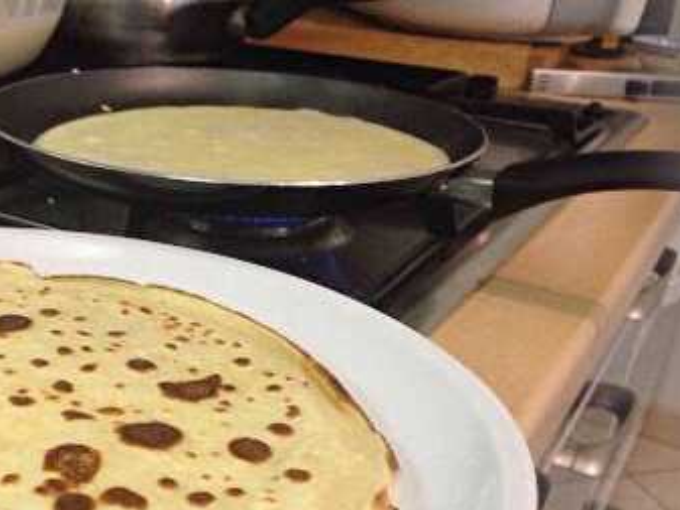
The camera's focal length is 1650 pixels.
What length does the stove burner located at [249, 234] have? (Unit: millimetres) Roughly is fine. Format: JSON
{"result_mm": 105}
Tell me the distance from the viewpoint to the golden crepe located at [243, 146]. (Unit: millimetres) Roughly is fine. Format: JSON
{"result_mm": 880}
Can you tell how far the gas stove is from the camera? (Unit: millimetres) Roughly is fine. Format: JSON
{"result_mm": 783}
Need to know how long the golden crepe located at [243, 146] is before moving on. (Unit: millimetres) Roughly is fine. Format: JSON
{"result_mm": 217}
